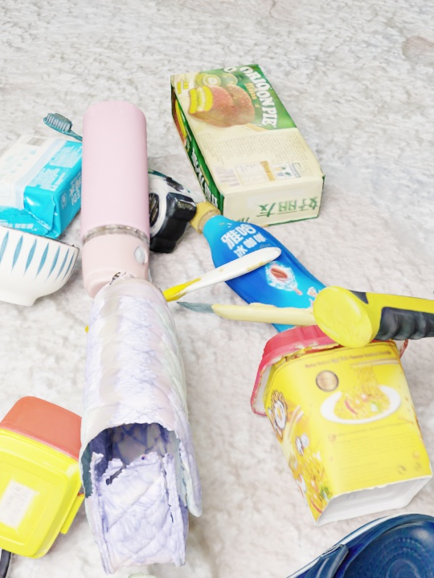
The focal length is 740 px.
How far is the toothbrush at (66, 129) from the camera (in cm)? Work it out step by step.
Edges: (44, 118), (189, 190)
Physical size across the view ≈ 17.4 cm
Size in pixels = √((189 − 44)² + (190 − 118)²) = 162 px
Distance = focal length × physical size / size in pixels = 740 × 17.4 / 162 = 79.5 cm
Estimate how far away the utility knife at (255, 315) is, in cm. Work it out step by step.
Edges: (180, 305), (314, 318)
Physical size across the view ≈ 11.5 cm
Size in pixels = √((314 − 180)² + (318 − 305)²) = 135 px
Distance = focal length × physical size / size in pixels = 740 × 11.5 / 135 = 63.0 cm
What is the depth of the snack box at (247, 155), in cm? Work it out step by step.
Edges: (214, 69), (280, 224)
Physical size across the view ≈ 19.2 cm
Size in pixels = √((280 − 214)² + (224 − 69)²) = 168 px
Distance = focal length × physical size / size in pixels = 740 × 19.2 / 168 = 84.6 cm
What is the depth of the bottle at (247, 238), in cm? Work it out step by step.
Edges: (197, 204), (304, 308)
Physical size across the view ≈ 13.9 cm
Size in pixels = √((304 − 197)² + (308 − 204)²) = 149 px
Distance = focal length × physical size / size in pixels = 740 × 13.9 / 149 = 69.0 cm
